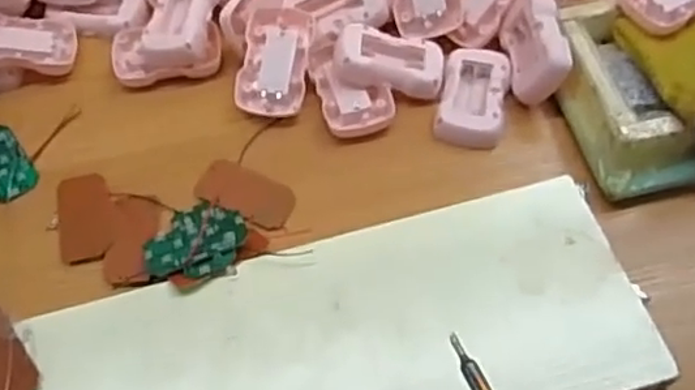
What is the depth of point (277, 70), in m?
0.600
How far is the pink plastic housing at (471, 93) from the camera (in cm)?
59.3
